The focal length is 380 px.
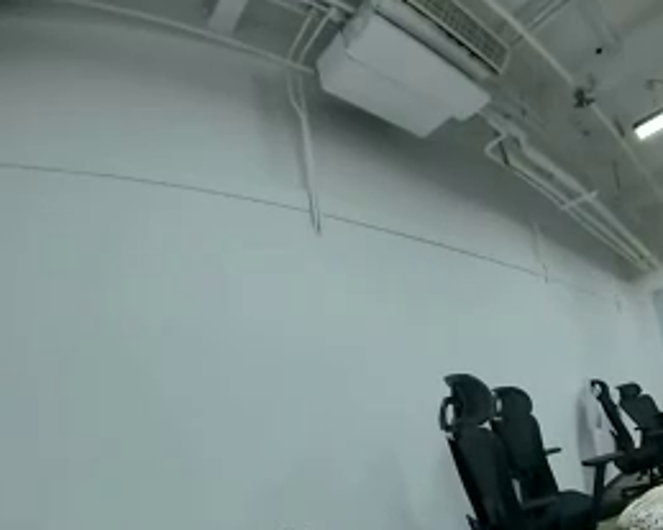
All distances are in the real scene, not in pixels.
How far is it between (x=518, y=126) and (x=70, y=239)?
2.683 meters

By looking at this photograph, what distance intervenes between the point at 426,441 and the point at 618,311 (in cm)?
377.0

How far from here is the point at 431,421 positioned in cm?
178.0

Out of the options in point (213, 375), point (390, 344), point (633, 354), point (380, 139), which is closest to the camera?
point (213, 375)

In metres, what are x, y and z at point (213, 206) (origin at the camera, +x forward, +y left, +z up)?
(1.576, 0.480, 0.254)

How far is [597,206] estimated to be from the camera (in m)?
3.250

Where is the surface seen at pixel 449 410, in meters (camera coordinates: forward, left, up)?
(1.243, -0.414, -0.486)

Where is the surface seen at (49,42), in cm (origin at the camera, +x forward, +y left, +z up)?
(141.8, 119.7, 106.3)

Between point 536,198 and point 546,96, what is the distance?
953 mm

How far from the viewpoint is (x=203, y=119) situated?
1728mm

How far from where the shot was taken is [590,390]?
2805mm

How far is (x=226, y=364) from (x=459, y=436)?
83.5cm

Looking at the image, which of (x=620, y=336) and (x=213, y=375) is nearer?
(x=213, y=375)

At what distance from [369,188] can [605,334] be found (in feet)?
10.341

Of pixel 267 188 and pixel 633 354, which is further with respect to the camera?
pixel 633 354

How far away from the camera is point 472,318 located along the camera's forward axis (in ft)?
7.452

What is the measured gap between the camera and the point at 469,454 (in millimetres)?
1109

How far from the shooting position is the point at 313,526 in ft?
4.079

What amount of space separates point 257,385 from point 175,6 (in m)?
1.924

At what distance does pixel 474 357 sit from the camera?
2155mm

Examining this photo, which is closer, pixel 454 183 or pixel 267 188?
pixel 267 188

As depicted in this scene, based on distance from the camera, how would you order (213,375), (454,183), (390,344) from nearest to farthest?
(213,375) < (390,344) < (454,183)

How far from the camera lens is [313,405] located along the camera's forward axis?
4.781 feet
